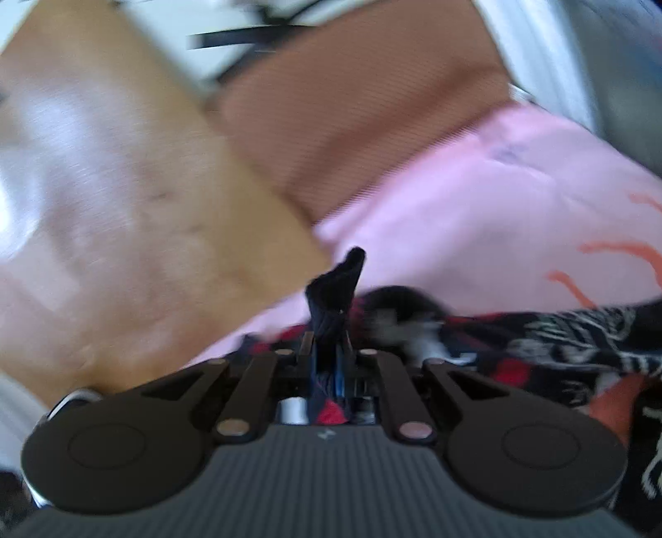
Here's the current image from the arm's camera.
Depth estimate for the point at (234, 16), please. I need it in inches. Somewhere near 10.0 in.
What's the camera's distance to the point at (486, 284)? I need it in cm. Close to 16.9 cm.
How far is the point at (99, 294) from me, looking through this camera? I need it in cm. Somewhere near 37.5 cm.
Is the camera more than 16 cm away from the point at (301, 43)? yes
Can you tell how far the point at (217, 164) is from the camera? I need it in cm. 32.2 cm from the camera.
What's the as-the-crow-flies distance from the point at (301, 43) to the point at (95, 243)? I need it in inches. About 14.5 in, straight-line.
